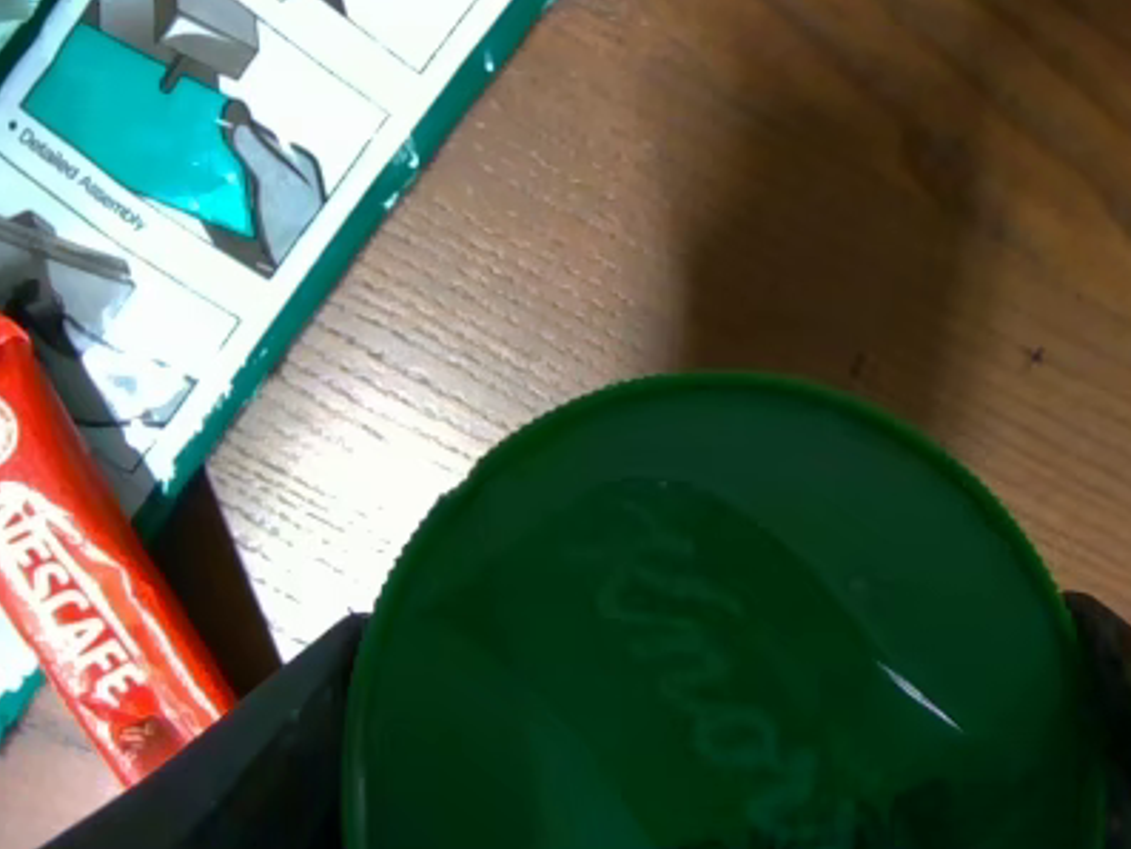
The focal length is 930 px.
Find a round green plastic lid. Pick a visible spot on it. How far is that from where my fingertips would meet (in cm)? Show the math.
Where the fingertips would meet: pixel (701, 691), depth ≈ 9.5 cm
Round green plastic lid: pixel (722, 656), depth ≈ 7.5 cm
Forward = object depth − fingertip depth = 7.5 − 9.5 = -2.0 cm
Right of the fingertips ≈ 0.2 cm
Down from the fingertips ≈ -1.0 cm
Distance = √(forward² + right² + down²) = √((-2.0)² + 0.2² + (-1.0)²) = 2.2 cm
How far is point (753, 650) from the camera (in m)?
0.07
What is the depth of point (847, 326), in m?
0.19
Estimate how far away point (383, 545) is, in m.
0.19
